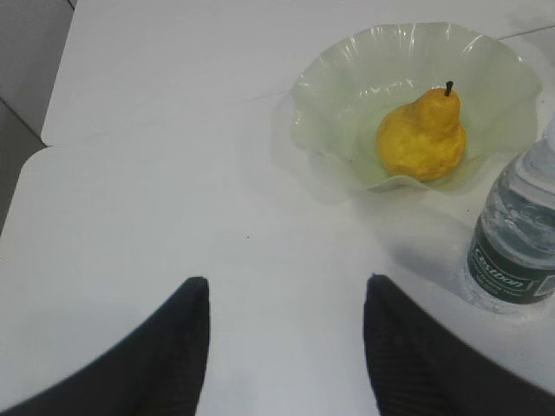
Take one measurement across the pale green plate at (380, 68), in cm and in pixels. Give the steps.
Real size ≈ 20.8 cm
Edge pixels: (295, 103), (535, 109)
Size in the image = √((535 − 295)² + (109 − 103)²) = 240 px
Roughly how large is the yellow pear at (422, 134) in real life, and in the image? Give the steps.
Real size ≈ 6.8 cm
Edge pixels: (407, 104), (443, 175)
Size in the image = √((443 − 407)² + (175 − 104)²) = 80 px
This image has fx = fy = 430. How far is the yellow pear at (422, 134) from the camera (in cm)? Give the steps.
Distance from the camera = focal length × real size ÷ size in the image = 430 × 6.8 ÷ 80 = 36.5 cm
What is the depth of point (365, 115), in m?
0.453
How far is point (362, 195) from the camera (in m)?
0.395
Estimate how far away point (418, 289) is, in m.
0.334
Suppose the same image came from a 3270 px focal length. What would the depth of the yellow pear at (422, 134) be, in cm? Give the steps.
Distance from the camera = focal length × real size ÷ size in the image = 3270 × 6.8 ÷ 80 = 277.9 cm
